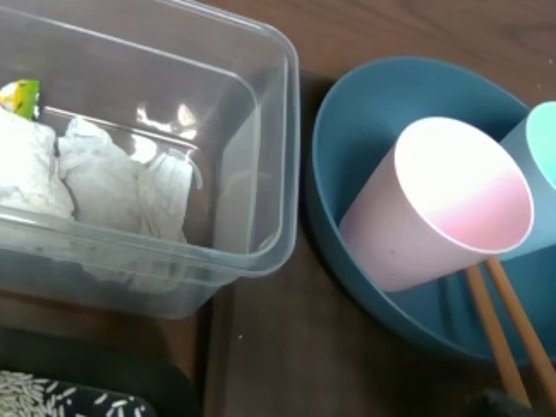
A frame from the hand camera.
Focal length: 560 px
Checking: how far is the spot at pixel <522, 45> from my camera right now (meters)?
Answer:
Approximately 0.541 m.
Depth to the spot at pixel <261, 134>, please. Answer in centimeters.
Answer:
27.4 cm from the camera.
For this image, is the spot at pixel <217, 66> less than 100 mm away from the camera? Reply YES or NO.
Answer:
NO
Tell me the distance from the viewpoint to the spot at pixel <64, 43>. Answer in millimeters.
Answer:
The camera is 277 mm from the spot at pixel <64, 43>.
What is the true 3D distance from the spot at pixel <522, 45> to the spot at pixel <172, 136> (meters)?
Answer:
About 0.364 m, straight-line.
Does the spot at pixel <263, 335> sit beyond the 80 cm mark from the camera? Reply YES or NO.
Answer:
NO
